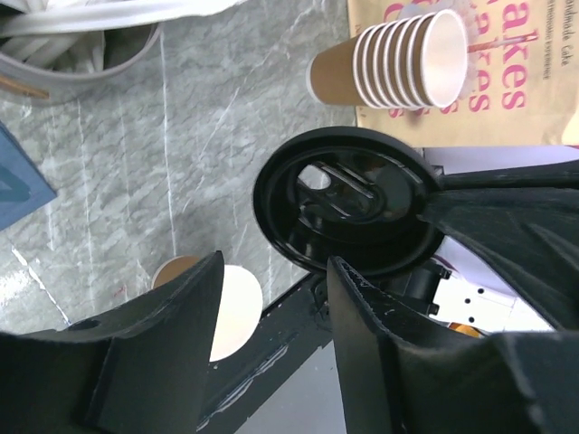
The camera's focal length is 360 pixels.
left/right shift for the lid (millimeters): right 31
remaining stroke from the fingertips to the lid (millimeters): 36
